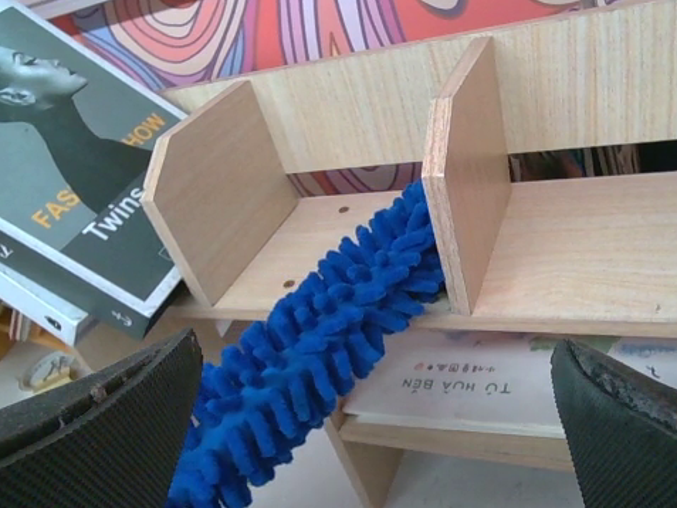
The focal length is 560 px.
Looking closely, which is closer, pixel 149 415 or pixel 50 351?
pixel 149 415

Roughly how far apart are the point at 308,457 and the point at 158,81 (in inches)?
20.97

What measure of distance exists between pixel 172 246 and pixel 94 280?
0.170 ft

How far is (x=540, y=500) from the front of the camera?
46.0 cm

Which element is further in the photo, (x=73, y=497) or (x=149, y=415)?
(x=149, y=415)

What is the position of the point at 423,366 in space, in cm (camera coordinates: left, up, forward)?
(-6.8, -8.9, 43.8)

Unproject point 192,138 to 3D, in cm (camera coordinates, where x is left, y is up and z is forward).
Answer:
(9.6, 7.6, 38.2)

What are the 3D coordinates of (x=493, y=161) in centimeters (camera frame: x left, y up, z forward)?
(-9.7, 5.8, 34.8)

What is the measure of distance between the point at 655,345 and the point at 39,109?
1.518ft

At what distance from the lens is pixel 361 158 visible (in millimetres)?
440

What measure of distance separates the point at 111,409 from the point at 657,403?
9.6 cm

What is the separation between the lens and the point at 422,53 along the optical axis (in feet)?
1.21

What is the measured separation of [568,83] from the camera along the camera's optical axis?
34.1 centimetres

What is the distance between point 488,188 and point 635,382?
24.7 centimetres

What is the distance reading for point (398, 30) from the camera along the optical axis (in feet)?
2.28

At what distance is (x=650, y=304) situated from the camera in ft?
0.88

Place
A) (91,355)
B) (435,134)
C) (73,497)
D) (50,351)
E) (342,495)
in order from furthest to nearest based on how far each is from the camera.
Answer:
(50,351)
(342,495)
(91,355)
(435,134)
(73,497)

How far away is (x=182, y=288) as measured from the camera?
0.40 meters

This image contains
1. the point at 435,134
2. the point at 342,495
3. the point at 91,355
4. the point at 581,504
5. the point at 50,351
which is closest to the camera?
the point at 435,134

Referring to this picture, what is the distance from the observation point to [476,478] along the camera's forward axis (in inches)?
19.58

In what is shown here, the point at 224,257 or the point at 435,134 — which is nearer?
the point at 435,134

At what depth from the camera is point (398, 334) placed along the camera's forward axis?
1.564ft

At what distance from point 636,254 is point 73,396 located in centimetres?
29.4
